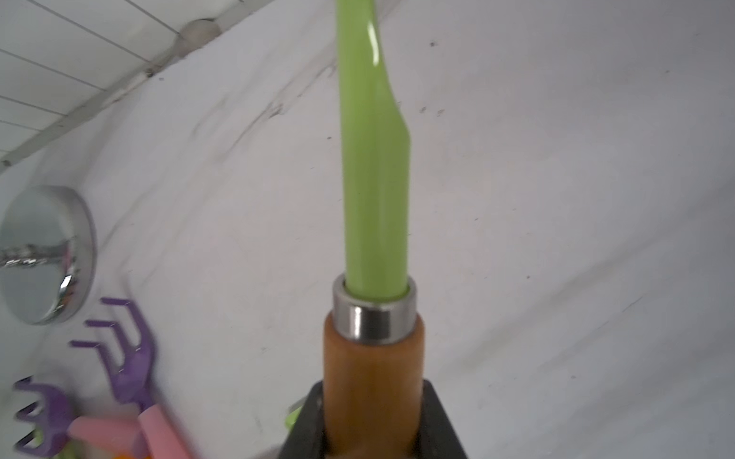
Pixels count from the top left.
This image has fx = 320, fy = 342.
camera to the point at [554, 180] distance pls Answer: ~200 mm
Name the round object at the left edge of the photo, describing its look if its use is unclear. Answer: a shiny silver metal disc with a rod
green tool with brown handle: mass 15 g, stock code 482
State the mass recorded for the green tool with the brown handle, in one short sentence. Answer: The green tool's recorded mass is 15 g.
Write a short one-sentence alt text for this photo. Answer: A gripper holds a light green tool with a brown handle above a pale marbled surface, with purple forked tools at the lower left.
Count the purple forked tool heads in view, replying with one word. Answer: Two
How long would a straight line from the point at [691, 222] to the point at [372, 154] be? Answer: ~217 mm
What's the additional depth of the point at [691, 222] compared with the point at [421, 428]? Answer: ~97 mm
How much farther from the camera is the point at [714, 59] than the point at [372, 154]? Answer: ~116 mm
